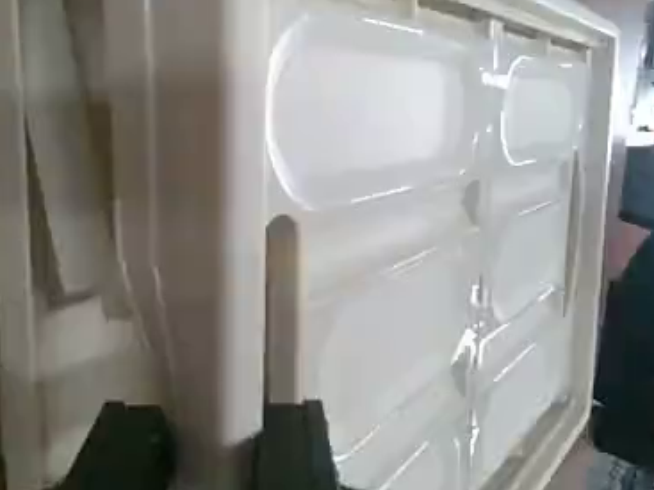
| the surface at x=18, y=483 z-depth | 20.2 cm |
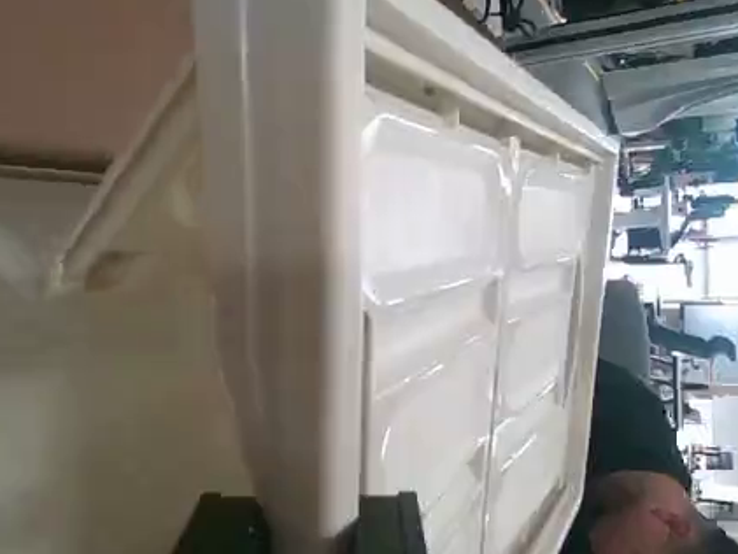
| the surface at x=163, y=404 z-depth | 37.2 cm |
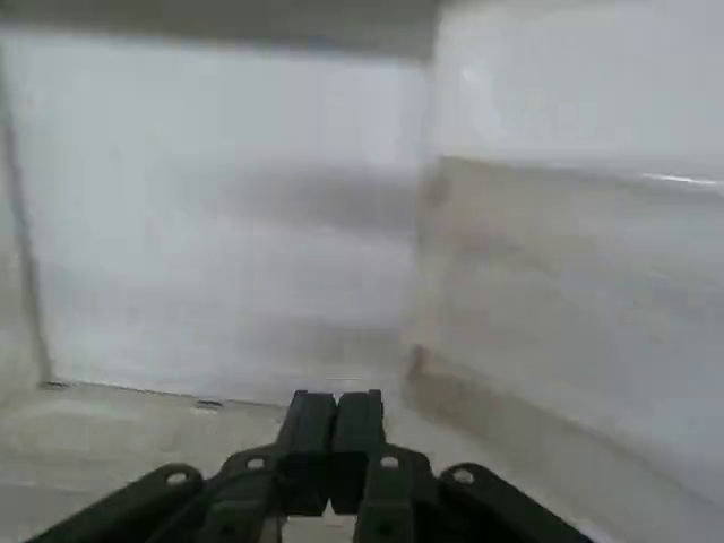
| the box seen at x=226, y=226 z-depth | 26.9 cm |
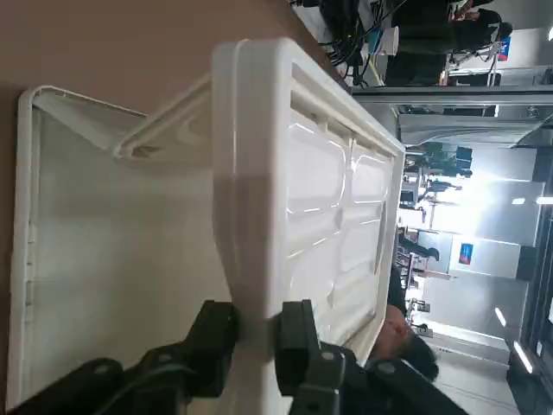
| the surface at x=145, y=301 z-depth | 37.7 cm |
